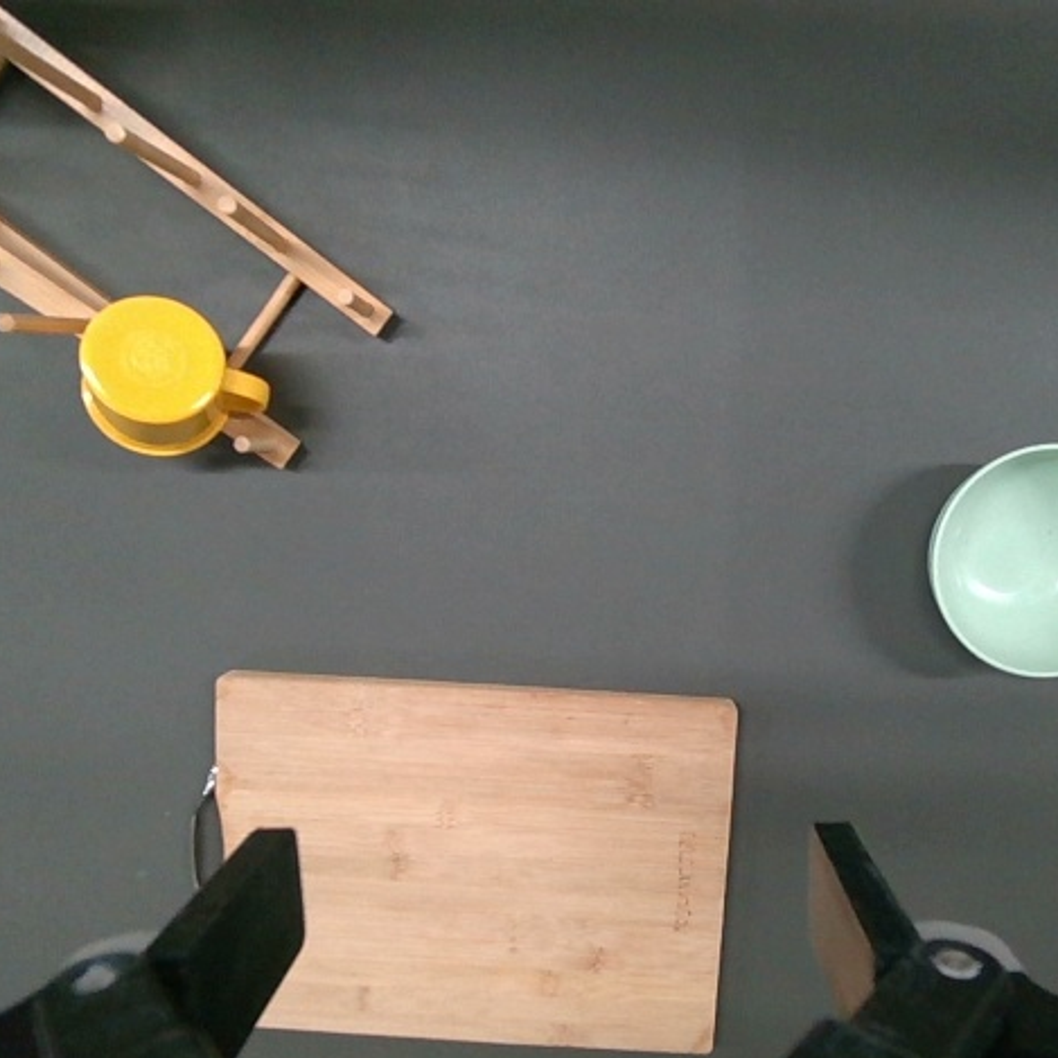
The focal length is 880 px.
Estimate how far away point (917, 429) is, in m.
0.545
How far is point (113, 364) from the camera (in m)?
0.434
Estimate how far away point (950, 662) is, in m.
0.559
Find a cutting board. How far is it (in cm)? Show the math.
Location: (513, 847)
Edge pixels: (457, 1037), (477, 686)
Span in pixels = sqrt((477 - 457)^2 + (1037 - 686)^2) = 352 px
Actual span: about 23.9 cm
Depth = focal length * actual span / span in pixels = 880 * 23.9 / 352 = 59.8 cm
